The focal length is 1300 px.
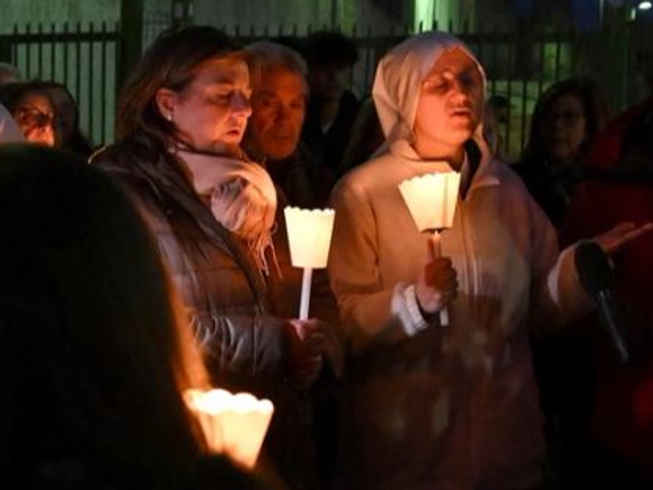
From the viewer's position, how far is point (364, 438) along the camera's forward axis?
3880mm

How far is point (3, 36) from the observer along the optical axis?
45.0 feet

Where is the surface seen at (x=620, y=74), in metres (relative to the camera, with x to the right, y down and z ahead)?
(2.50, -1.45, 10.89)

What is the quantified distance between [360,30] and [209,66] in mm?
33861

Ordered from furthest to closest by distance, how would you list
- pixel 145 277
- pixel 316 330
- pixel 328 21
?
1. pixel 328 21
2. pixel 316 330
3. pixel 145 277

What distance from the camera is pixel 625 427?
407 centimetres

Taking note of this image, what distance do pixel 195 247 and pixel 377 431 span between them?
80 centimetres

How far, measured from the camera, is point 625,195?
4.13 m

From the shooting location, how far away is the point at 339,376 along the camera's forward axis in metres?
3.80

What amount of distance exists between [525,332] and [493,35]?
7.11 m

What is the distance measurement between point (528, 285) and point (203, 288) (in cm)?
105

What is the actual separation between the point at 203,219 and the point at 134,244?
1940 mm

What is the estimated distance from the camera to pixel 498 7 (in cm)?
5743

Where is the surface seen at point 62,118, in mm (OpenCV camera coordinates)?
(-1302, -625, 6598)

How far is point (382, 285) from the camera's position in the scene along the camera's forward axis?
3937 millimetres

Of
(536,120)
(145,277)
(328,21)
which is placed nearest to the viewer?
(145,277)

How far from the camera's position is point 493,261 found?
3862mm

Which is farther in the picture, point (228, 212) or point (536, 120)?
point (536, 120)

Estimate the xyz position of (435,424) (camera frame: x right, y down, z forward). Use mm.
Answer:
(318, 524, 3767)

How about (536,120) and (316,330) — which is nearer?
(316,330)

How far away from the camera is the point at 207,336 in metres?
3.43

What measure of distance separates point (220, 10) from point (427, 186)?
26.9 meters
